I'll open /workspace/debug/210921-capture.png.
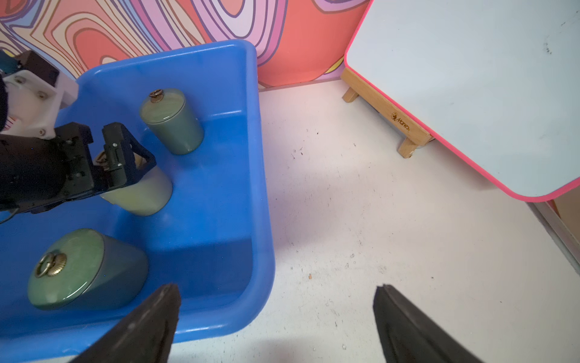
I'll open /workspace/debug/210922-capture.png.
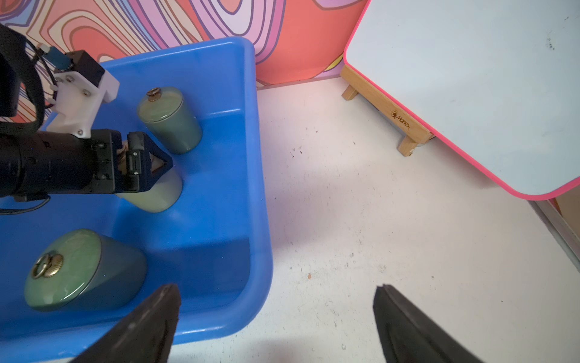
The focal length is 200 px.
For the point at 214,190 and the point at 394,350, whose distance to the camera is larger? The point at 214,190.
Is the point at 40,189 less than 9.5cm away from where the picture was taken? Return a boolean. False
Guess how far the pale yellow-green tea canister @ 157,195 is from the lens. Approx. 31.9cm.
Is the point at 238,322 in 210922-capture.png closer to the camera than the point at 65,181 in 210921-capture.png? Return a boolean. True
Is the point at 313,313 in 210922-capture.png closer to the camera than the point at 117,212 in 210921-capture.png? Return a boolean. True
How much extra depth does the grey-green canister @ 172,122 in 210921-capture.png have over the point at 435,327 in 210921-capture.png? Approx. 27.8cm.
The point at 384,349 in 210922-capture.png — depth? Approx. 8.9cm.
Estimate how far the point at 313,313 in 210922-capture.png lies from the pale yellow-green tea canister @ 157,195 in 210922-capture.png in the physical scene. Approx. 27.6cm.
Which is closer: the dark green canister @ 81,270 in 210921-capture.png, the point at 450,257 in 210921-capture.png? The dark green canister @ 81,270 in 210921-capture.png.
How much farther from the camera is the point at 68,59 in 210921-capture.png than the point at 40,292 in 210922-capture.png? 23.2cm.
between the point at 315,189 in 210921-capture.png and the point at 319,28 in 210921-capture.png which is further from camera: The point at 319,28 in 210921-capture.png.
